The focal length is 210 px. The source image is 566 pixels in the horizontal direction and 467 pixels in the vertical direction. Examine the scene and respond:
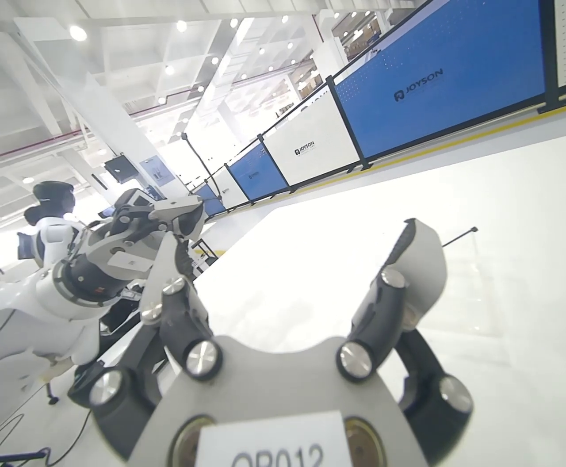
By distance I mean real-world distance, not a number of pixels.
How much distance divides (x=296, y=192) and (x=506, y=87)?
2.26 m

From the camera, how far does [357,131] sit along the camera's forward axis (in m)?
2.24

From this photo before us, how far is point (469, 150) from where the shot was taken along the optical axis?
1.50 m

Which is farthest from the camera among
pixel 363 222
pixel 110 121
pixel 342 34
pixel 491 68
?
pixel 342 34

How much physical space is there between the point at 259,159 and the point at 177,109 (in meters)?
5.03

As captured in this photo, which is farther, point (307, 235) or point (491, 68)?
point (491, 68)

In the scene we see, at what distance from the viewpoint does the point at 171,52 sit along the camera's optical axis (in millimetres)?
5271

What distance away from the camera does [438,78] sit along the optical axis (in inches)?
65.02

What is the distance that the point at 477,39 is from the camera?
1421mm

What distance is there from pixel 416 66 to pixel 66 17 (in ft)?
19.53

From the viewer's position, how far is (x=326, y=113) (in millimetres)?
2300

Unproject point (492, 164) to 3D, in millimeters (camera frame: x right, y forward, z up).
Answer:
(344, 330, 100)

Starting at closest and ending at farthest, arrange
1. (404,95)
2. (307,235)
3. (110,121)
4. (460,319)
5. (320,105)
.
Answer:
1. (460,319)
2. (307,235)
3. (404,95)
4. (320,105)
5. (110,121)

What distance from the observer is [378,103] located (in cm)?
198.1

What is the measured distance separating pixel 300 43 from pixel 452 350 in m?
9.46

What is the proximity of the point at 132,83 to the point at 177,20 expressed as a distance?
2045 millimetres

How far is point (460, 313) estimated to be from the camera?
193 millimetres

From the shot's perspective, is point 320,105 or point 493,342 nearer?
point 493,342

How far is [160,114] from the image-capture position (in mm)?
6059

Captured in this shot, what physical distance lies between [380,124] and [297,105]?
1015 millimetres

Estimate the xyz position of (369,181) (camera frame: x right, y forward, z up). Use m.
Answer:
(0.855, 2.042, 0.442)

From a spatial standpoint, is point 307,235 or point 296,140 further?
point 296,140

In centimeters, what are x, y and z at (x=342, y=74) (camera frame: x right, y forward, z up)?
(57.9, 202.1, 153.1)
